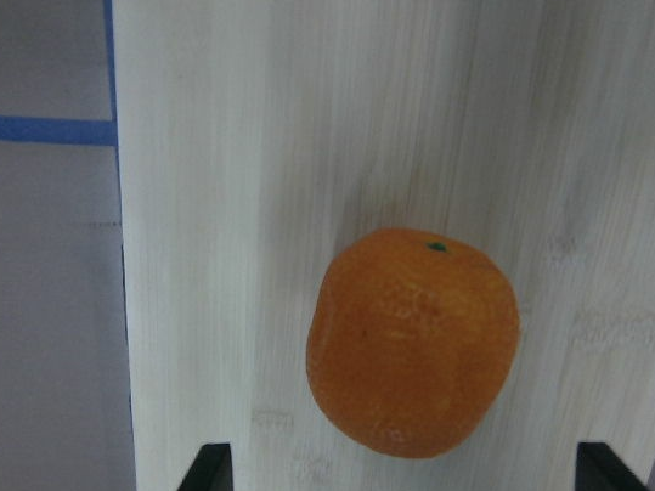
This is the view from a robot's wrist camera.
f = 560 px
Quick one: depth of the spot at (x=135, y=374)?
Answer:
approximately 23.7 centimetres
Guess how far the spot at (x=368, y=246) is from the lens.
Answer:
approximately 18.5 centimetres
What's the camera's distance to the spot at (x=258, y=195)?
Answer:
approximately 20.8 centimetres
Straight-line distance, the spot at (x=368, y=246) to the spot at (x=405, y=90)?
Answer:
approximately 5.6 centimetres
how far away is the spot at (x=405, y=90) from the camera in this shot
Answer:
approximately 19.4 centimetres
